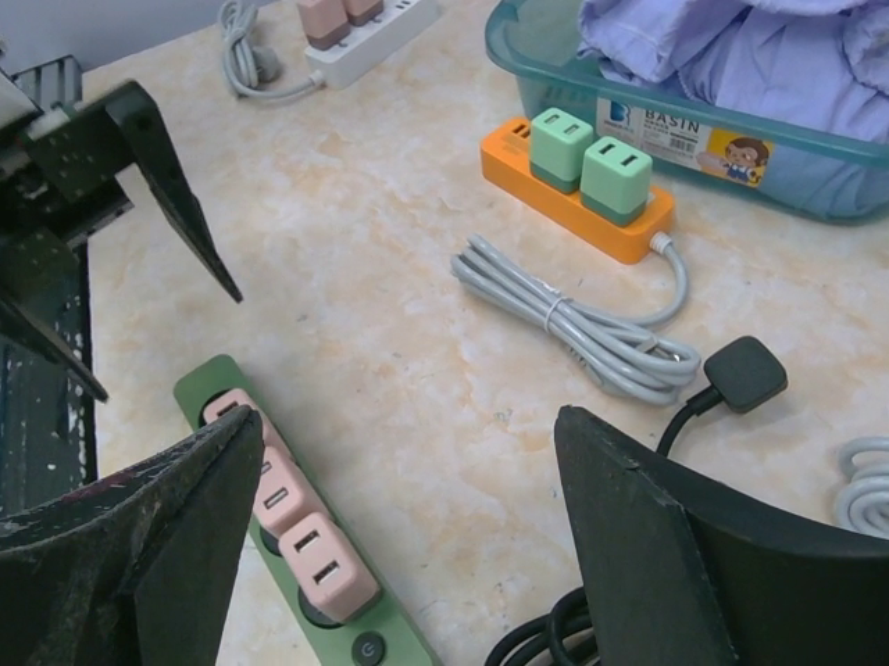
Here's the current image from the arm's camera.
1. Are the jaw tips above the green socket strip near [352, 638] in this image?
yes
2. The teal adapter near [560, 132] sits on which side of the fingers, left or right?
right
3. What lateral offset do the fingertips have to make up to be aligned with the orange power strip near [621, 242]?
13.9 centimeters right
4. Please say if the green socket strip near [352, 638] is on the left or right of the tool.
left
